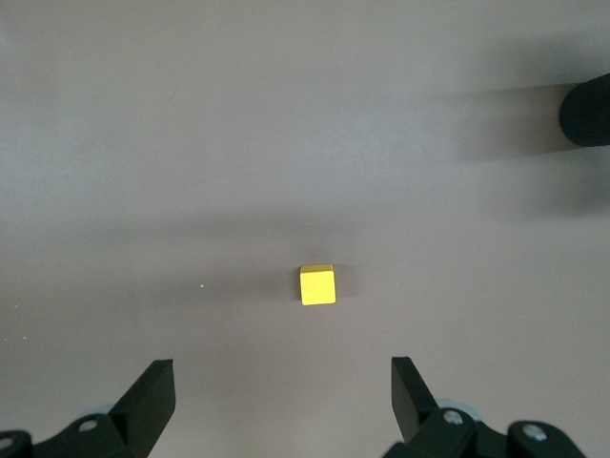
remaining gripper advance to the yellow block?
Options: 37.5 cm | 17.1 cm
37.5 cm
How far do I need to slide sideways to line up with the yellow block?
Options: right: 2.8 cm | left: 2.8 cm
right: 2.8 cm
